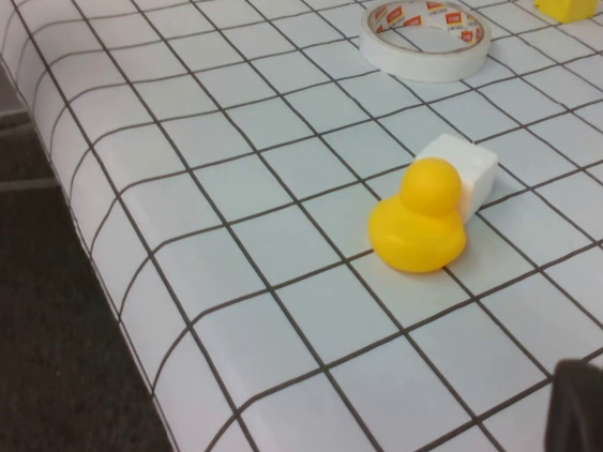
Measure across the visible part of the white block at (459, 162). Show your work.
Actual size ≈ 4.0 cm
Edges: (439, 136), (487, 197)
Size in pixels = √((487 - 439)² + (197 - 136)²) = 78 px
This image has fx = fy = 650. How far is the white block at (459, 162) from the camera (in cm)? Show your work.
Depth = focal length · actual size / size in pixels = 650 · 4.0 / 78 = 33.3 cm
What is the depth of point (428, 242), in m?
0.288
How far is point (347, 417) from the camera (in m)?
0.244
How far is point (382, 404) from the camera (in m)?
0.249
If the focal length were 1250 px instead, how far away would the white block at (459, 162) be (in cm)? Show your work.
Depth = focal length · actual size / size in pixels = 1250 · 4.0 / 78 = 64.1 cm
